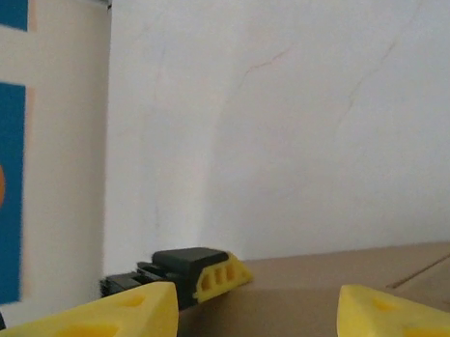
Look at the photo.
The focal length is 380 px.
- Do you need to move left to be aligned with the cardboard at (435, 276)?
1) No
2) Yes
- 1) No
- Would the cardboard at (435, 276) remain out ahead of the end effector after it moves 4.5 centimeters forward?
1) No
2) Yes
- 2) Yes
